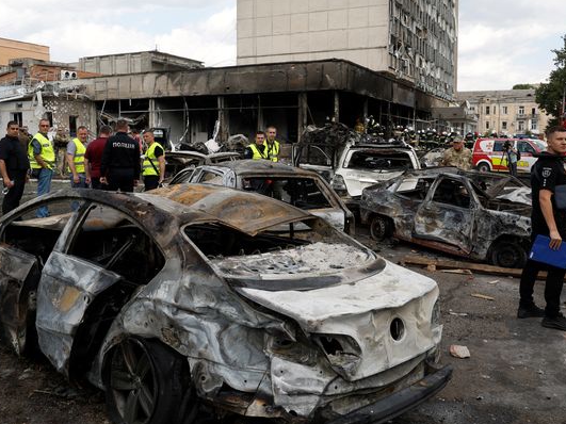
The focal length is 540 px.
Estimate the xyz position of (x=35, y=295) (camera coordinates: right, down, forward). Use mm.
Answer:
(-1795, 606, 3912)

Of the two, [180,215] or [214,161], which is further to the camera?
[214,161]

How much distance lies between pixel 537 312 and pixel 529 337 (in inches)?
23.9

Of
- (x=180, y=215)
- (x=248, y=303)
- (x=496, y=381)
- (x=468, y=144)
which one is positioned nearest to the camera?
(x=248, y=303)

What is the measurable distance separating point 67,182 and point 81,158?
386 inches

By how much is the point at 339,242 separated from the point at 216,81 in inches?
1022

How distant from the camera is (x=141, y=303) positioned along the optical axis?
3089 millimetres

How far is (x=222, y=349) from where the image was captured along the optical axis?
274cm

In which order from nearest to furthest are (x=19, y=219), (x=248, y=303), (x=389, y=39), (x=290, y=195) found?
(x=248, y=303), (x=19, y=219), (x=290, y=195), (x=389, y=39)

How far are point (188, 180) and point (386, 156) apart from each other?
5331 mm

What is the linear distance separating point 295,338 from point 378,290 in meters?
0.66

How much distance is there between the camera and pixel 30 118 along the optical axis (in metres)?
33.3

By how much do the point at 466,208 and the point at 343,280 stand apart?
5515 millimetres

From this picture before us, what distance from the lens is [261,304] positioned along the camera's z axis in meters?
2.69

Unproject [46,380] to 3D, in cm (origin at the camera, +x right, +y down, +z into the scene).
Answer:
(-170, 121, 390)

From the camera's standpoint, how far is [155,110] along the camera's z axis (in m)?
31.4

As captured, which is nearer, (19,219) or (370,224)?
(19,219)

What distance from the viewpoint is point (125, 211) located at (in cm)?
353

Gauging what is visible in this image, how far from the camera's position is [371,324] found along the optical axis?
276cm

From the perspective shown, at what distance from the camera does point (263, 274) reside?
309 centimetres

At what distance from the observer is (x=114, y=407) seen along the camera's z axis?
10.8ft

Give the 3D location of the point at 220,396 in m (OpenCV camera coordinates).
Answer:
(-0.31, 0.92, 2.71)
